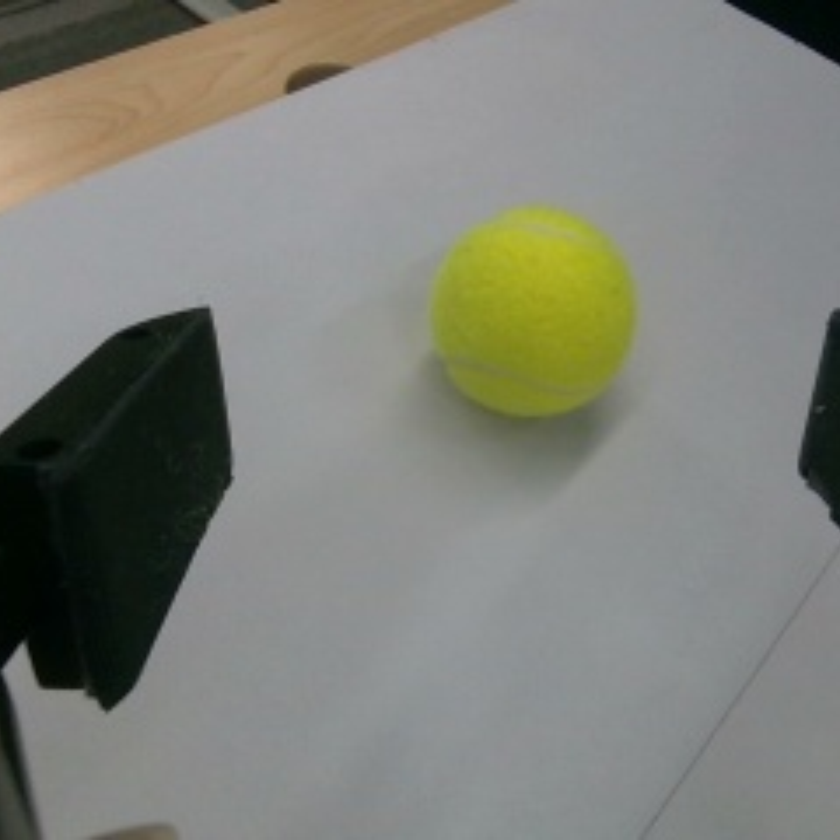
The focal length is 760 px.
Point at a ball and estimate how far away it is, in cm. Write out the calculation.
Location: (533, 313)
Endpoints: (533, 208), (533, 418)
Size in the image = 418 − 208 = 210 px
True size ≈ 6.4 cm
Depth = focal length × true size ÷ size in the image = 760 × 6.4 ÷ 210 = 23.2 cm
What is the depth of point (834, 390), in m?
0.10
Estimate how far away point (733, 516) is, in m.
0.25
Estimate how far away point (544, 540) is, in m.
0.24
